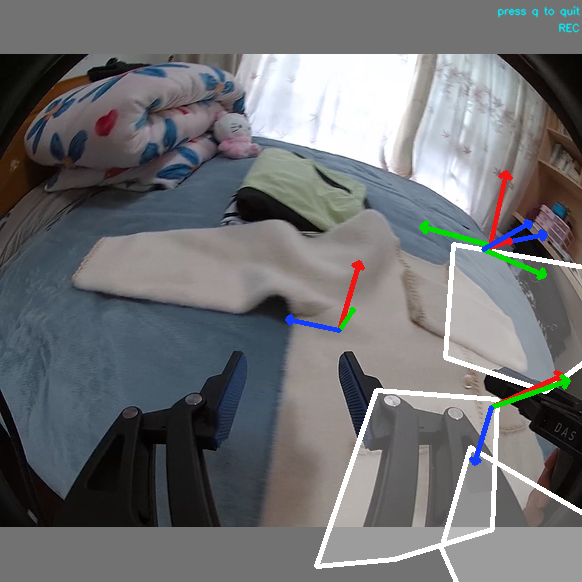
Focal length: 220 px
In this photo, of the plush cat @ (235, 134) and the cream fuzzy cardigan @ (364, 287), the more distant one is the plush cat.
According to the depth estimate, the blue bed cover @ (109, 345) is 19.4 centimeters from the camera.
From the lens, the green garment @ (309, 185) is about 41.5 centimeters away.
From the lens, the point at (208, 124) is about 54.8 centimeters away.
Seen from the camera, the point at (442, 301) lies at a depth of 36.0 centimeters.
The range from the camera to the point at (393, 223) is 55.5 centimeters.
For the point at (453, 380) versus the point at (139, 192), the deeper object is the point at (139, 192).
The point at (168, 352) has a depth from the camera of 21.4 centimeters.
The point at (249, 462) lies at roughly 15.7 centimeters from the camera.
